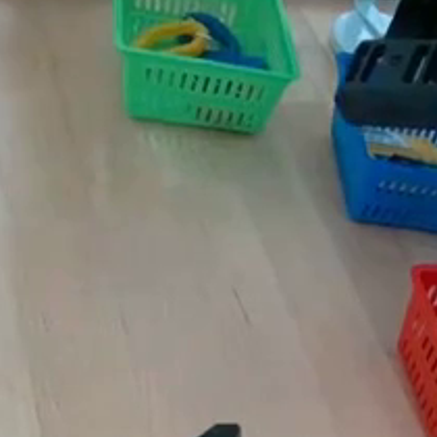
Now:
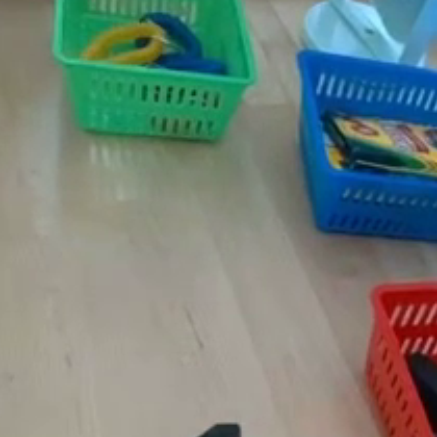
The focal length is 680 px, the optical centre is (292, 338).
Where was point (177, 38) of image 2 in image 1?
[218, 37]
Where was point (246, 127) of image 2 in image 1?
[281, 123]
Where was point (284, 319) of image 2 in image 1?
[321, 298]
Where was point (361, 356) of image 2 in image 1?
[394, 334]
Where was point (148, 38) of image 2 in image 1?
[191, 35]
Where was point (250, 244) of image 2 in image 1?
[288, 229]
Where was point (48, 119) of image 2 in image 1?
[99, 106]
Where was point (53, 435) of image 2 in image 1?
[113, 391]
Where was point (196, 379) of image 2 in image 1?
[242, 348]
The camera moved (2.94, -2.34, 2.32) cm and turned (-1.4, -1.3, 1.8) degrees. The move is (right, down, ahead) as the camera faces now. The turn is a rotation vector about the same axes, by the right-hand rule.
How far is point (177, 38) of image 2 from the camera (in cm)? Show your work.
In image 1: (218, 37)
Lens distortion: small
Corrected for the turn = (218, 37) rotated by (1.4, 1.3, -1.8) degrees = (223, 20)
Parallax in x = 223 - 177 = 46 px
Pixels from centre = 223 - 292 = -69 px
Depth = (focal length · move right - pixels from centre · move ahead) / parallax = (680 · 2.94 - (-69) · 2.32) / 46 = (1999.2 - (-160.08)) / 46 = 2159.28 / 46 = 46.9 cm
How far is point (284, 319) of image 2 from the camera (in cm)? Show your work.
In image 1: (321, 298)
Lens distortion: small
Corrected for the turn = (321, 298) rotated by (1.4, 1.3, -1.8) degrees = (335, 280)
Parallax in x = 335 - 284 = 51 px
Pixels from centre = 335 - 292 = 43 px
Depth = (focal length · move right - pixels from centre · move ahead) / parallax = (680 · 2.94 - 43 · 2.32) / 51 = (1999.2 - 99.76) / 51 = 1899.44 / 51 = 37.2 cm
